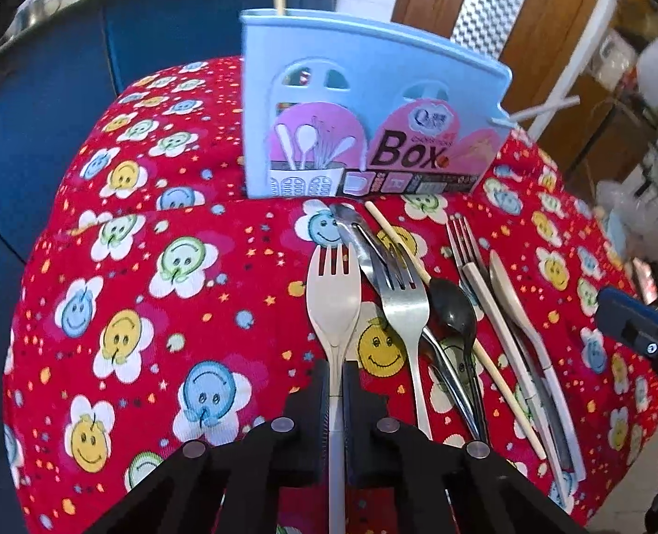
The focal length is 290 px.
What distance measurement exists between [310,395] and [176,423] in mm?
67

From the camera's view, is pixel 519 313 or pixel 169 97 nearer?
pixel 519 313

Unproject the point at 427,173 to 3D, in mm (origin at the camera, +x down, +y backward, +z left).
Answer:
(-66, -184, -67)

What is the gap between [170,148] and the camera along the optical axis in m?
0.19

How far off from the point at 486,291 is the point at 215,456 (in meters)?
0.16

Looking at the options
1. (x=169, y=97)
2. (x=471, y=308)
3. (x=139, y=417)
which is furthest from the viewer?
(x=169, y=97)

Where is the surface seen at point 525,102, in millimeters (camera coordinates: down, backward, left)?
(-885, -1042, -985)

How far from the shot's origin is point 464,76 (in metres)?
0.12

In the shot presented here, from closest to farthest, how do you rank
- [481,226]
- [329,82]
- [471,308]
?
[329,82], [471,308], [481,226]

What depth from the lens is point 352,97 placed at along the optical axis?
0.13 m

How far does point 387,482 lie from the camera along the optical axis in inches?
2.39

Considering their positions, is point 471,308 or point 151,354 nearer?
point 151,354

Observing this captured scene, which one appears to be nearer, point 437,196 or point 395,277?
point 395,277

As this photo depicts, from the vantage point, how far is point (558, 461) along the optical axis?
99 mm

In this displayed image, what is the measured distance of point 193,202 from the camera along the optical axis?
18.6cm

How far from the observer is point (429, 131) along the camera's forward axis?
0.15 metres

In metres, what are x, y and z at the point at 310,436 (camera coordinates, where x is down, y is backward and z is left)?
(0.050, -0.074, 0.006)

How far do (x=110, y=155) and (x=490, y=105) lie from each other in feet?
0.95

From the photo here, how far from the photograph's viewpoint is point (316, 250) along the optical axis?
6.14 inches

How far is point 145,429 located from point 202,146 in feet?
0.65

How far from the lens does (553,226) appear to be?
8.19 inches

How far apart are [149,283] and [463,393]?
171mm

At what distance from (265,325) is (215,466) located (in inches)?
3.00
